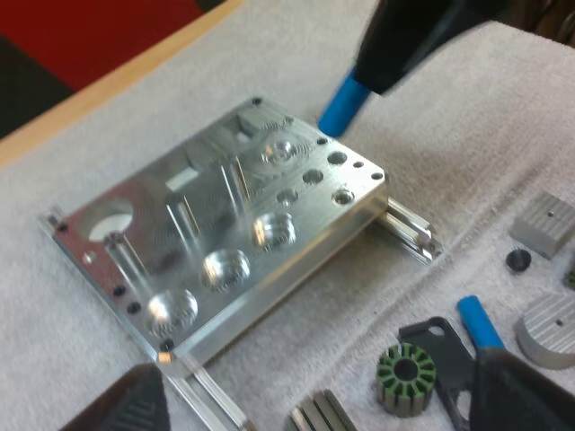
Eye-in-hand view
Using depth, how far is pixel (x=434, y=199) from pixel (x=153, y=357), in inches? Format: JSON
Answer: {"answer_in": 11.1}
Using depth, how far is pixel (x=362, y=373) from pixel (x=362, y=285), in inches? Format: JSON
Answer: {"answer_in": 3.0}
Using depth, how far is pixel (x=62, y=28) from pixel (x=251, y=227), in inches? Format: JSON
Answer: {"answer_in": 27.3}
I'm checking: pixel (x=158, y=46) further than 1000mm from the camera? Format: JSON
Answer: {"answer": false}
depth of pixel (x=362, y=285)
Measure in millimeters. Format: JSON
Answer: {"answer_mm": 454}
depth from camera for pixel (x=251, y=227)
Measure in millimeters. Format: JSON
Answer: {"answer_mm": 441}
